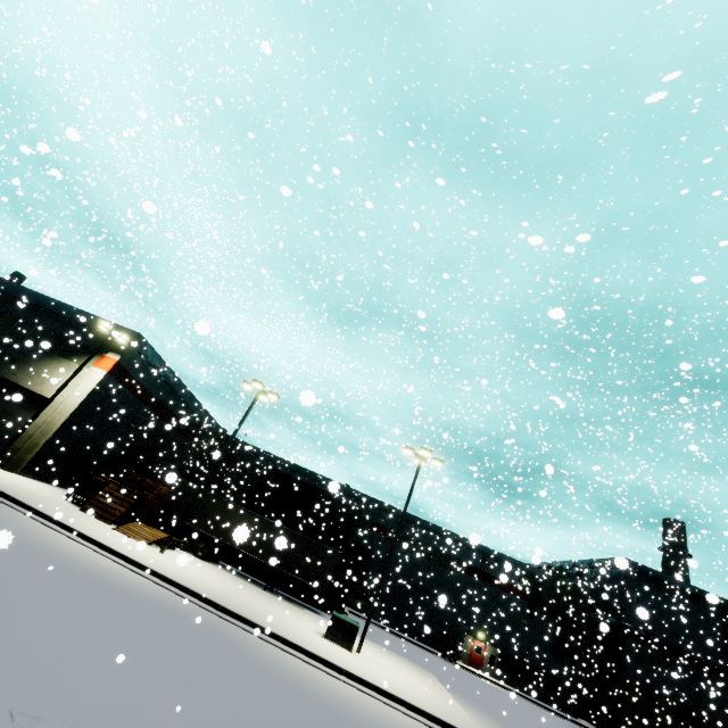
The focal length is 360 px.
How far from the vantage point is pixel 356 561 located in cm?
2992

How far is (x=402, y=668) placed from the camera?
1795cm

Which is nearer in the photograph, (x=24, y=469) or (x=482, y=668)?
(x=24, y=469)

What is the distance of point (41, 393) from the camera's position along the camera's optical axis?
2414 cm

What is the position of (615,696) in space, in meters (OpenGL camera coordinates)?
(24.38, -32.19, -35.22)

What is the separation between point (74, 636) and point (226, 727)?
3.43 metres

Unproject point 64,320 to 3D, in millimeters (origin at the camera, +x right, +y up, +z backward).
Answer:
(-22284, 3256, -27062)

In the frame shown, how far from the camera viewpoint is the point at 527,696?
3253cm

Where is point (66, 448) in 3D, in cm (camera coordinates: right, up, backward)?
(-1980, -564, -2423)

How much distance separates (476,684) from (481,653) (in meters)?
9.92

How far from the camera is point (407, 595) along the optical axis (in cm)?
3825

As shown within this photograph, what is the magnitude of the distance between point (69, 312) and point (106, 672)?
2870cm

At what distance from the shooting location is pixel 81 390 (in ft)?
79.1

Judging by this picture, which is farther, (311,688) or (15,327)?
(15,327)

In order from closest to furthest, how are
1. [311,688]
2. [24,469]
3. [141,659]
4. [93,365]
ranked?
[141,659] → [311,688] → [24,469] → [93,365]

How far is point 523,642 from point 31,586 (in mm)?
43167

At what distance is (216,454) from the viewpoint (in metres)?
7.86

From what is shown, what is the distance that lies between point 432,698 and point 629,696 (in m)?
35.1

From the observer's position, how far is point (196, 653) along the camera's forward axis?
8906 millimetres

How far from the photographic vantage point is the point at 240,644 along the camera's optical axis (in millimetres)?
11125

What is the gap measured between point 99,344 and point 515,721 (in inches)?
1379

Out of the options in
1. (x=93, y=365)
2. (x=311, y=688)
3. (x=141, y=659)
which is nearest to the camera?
(x=141, y=659)

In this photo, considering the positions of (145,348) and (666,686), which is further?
(666,686)
